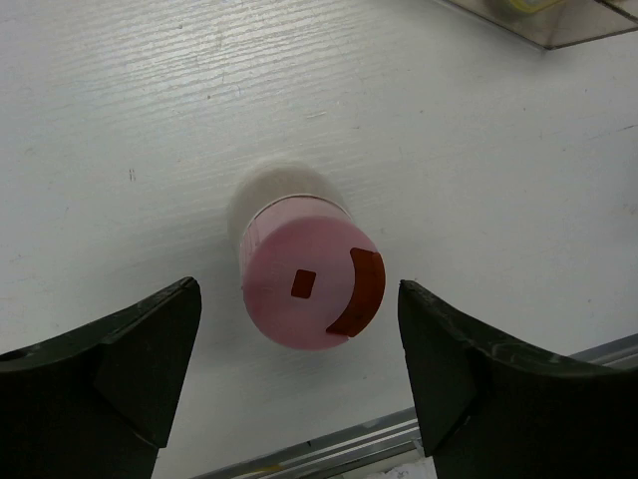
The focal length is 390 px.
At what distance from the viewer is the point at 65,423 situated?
0.069 m

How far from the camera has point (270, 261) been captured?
120 mm

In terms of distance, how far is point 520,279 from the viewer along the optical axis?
264mm

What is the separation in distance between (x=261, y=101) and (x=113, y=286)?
13.2 cm

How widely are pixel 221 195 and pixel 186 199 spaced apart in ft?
0.062

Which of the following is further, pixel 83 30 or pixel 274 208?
pixel 83 30

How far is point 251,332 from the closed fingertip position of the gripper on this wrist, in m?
0.104

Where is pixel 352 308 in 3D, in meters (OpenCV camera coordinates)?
(0.013, 0.021, 0.128)

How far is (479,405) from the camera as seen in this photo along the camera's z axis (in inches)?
2.91

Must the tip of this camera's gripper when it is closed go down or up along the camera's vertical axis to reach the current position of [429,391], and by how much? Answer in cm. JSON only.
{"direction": "down", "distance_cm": 2.4}

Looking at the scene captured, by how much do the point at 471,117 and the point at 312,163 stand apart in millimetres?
97

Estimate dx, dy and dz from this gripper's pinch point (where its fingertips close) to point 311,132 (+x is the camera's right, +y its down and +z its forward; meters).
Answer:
(0.005, -0.078, 0.065)

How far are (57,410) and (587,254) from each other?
12.17 inches

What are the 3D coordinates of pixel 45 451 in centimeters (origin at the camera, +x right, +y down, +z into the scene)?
(-4.6, 3.6, 6.7)

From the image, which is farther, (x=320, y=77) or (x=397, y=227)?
(x=397, y=227)

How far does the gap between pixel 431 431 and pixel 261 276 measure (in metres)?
0.064

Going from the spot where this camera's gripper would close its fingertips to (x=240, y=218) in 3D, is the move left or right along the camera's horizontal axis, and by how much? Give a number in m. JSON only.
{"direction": "left", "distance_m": 0.034}

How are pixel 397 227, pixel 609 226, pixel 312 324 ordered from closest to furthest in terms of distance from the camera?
pixel 312 324 < pixel 397 227 < pixel 609 226

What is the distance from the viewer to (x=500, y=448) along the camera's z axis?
68mm

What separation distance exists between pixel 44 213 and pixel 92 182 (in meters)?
0.030

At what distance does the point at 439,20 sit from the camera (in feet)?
0.688

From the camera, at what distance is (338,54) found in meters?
0.206

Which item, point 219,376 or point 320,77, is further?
point 219,376

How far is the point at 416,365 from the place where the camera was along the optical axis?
0.119m

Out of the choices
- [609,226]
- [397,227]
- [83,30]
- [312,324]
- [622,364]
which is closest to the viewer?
[312,324]

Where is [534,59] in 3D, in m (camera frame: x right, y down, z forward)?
(0.129, -0.106, 0.224)

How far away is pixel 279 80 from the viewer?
8.07 inches
